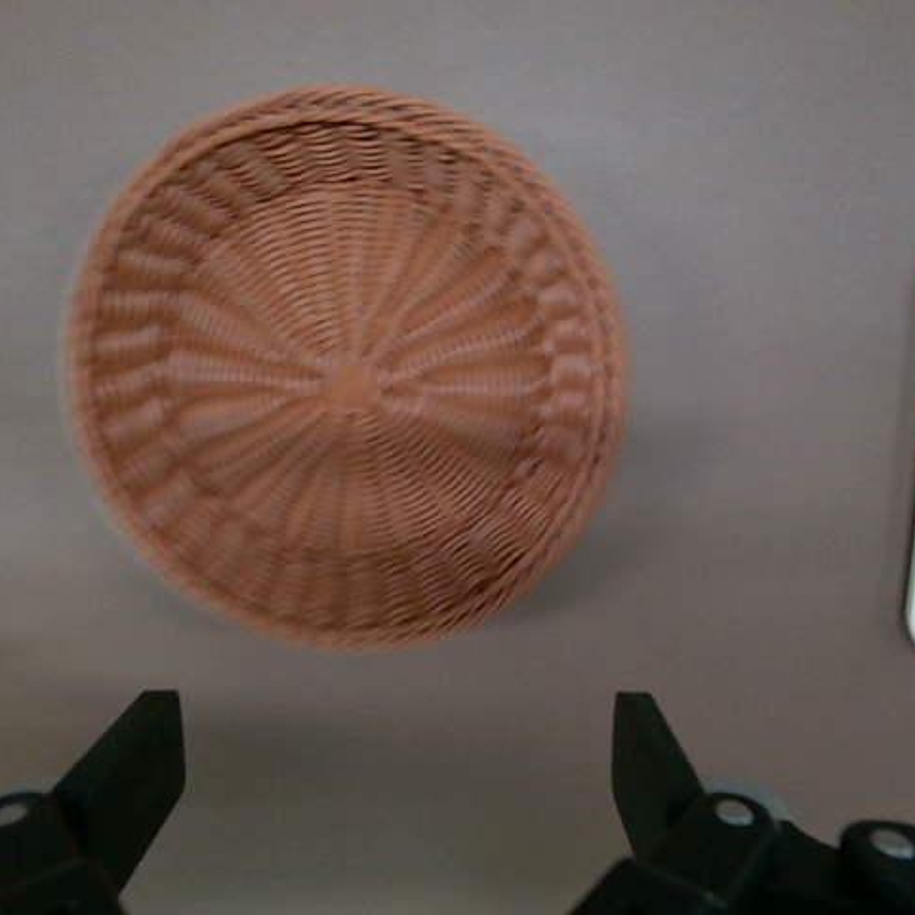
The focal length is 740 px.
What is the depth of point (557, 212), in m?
0.360
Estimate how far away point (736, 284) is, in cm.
42.5
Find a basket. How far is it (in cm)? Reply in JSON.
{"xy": [349, 372], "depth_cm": 42.3}
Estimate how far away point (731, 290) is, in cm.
42.5
